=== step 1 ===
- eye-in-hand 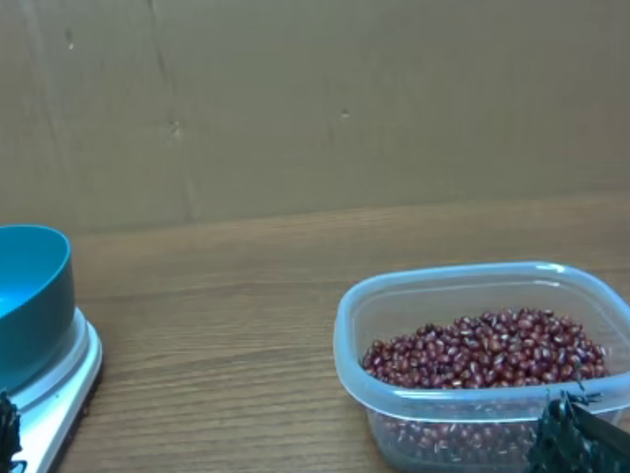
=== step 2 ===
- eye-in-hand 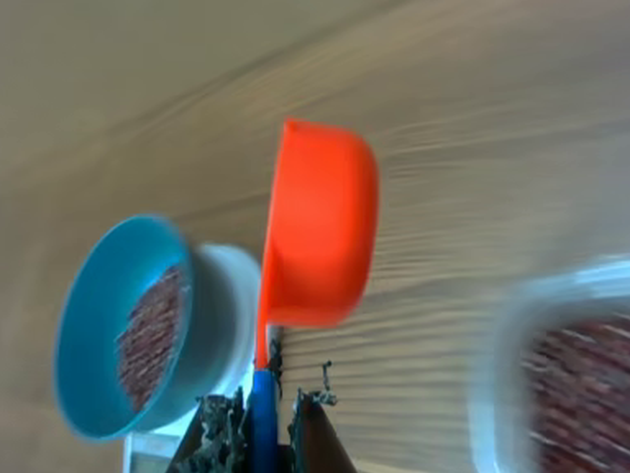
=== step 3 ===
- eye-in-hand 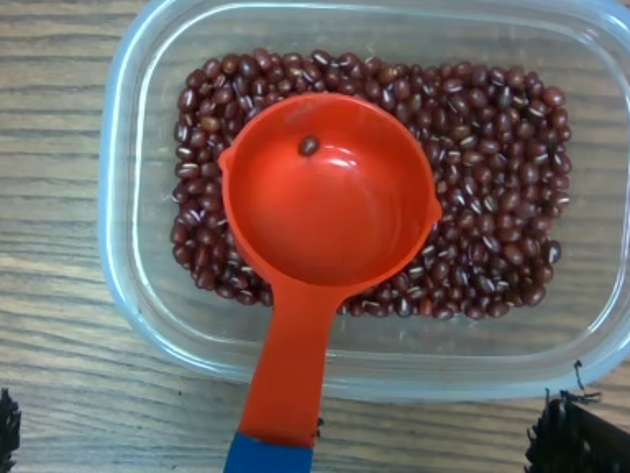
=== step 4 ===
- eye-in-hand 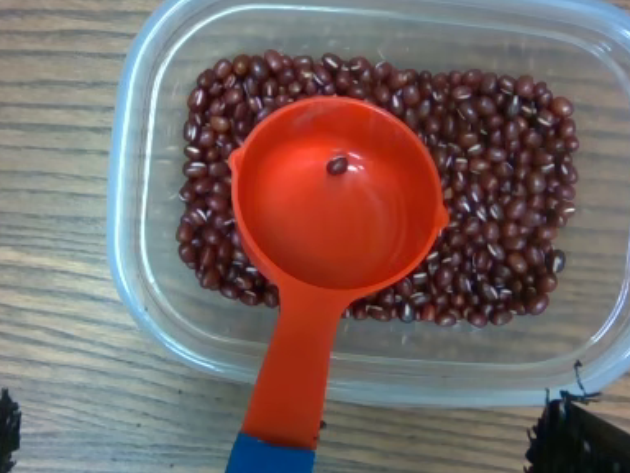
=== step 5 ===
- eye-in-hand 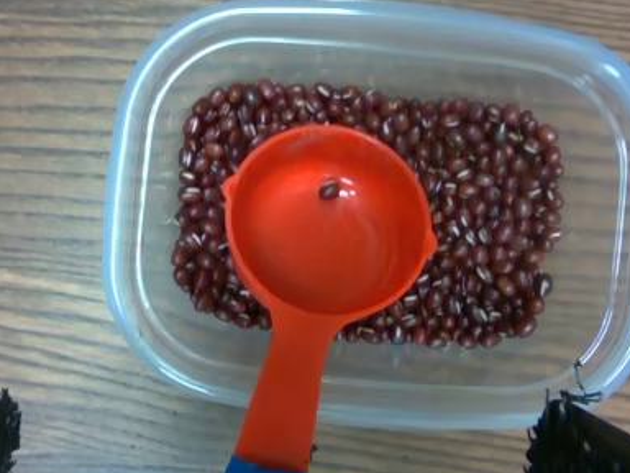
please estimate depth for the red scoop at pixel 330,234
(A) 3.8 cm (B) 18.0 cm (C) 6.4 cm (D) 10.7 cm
(B)
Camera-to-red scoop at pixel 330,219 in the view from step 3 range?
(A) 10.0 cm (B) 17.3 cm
(B)
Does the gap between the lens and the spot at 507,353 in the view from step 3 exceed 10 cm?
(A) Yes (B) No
(A)
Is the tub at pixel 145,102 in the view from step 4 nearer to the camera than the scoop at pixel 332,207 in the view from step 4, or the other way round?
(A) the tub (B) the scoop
(A)
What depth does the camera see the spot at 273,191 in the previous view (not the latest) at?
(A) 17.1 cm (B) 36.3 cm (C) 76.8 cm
(A)
